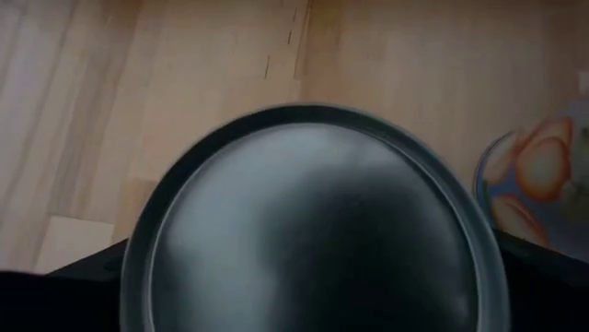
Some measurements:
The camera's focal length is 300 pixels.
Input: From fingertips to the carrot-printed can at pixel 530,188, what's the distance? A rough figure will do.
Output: My estimate: 7 centimetres.
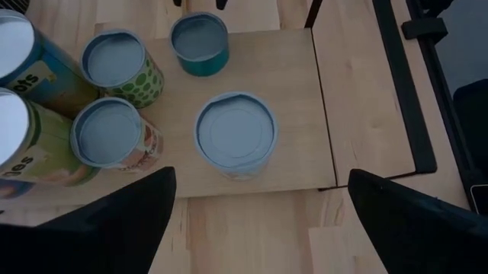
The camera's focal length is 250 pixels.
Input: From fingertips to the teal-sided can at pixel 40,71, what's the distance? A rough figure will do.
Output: My estimate: 22 centimetres.
